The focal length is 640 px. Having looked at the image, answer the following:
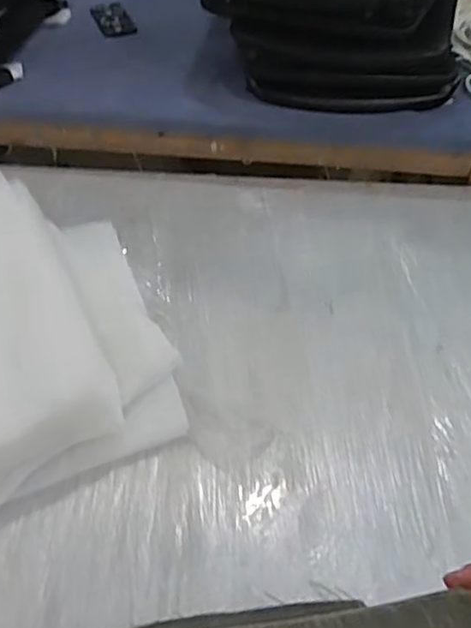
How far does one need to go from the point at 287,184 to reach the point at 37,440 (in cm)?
73.5

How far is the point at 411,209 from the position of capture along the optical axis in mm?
1302

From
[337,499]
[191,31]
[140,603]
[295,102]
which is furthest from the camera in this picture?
[191,31]

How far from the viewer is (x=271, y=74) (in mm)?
1293

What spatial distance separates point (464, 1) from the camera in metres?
1.64

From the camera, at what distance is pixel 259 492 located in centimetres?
90.6

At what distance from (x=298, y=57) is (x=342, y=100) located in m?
0.13

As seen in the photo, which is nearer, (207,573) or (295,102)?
(207,573)

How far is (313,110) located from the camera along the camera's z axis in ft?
4.37

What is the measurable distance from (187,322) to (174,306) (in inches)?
1.62

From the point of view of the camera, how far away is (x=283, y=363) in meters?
1.05

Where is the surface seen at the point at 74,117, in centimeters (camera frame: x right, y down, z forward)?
(-35.6, -43.8, 140.3)

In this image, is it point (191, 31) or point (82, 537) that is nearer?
point (82, 537)

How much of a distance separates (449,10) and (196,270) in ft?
2.50

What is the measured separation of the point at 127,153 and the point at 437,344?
798 millimetres

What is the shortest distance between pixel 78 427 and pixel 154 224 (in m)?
0.49

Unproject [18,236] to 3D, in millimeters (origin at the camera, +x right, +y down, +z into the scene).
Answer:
(-363, -135, 1084)

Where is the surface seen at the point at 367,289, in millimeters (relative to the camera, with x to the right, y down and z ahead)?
(243, -48, 1155)

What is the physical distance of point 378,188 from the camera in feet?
4.43

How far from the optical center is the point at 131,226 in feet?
4.00

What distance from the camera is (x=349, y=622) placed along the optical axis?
445 mm

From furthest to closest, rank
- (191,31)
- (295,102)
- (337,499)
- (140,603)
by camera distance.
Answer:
(191,31) > (295,102) > (337,499) > (140,603)

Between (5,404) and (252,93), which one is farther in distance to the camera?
(252,93)
